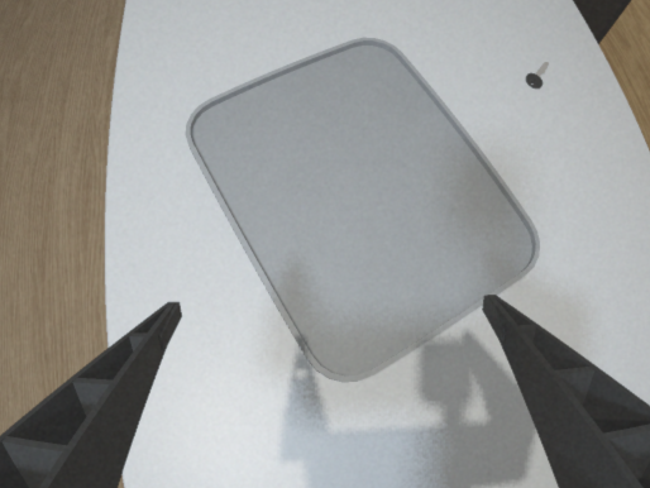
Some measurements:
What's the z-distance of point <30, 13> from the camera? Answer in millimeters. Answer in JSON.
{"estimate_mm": 1617}
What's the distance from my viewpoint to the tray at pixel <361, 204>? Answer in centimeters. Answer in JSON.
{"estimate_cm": 38.9}
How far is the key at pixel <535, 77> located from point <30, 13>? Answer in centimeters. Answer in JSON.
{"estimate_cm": 209.8}
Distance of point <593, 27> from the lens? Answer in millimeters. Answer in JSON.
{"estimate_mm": 1333}
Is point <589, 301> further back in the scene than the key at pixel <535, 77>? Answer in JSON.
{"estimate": false}
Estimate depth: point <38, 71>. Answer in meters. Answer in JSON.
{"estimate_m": 1.503}
